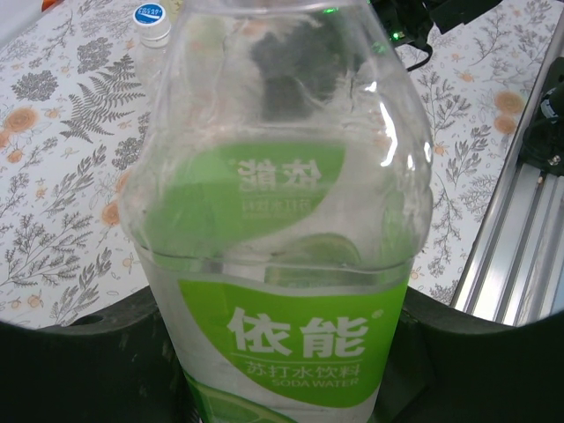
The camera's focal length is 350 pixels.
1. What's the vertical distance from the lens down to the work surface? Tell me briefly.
The camera is 14.4 inches above the work surface.
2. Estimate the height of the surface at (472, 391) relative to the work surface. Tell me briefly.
The surface at (472, 391) is 12.1 inches above the work surface.
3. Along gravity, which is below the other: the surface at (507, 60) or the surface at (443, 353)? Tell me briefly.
Of the surface at (507, 60) and the surface at (443, 353), the surface at (507, 60) is lower.
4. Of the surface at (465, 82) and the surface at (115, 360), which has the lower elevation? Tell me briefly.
Of the surface at (465, 82) and the surface at (115, 360), the surface at (465, 82) is lower.
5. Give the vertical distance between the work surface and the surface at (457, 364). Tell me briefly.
Relative to the work surface, the height of the surface at (457, 364) is 12.0 inches.
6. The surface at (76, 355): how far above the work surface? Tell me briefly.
The surface at (76, 355) is 12.3 inches above the work surface.
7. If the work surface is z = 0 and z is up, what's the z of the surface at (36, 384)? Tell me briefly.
Relative to the work surface, the height of the surface at (36, 384) is 12.6 inches.
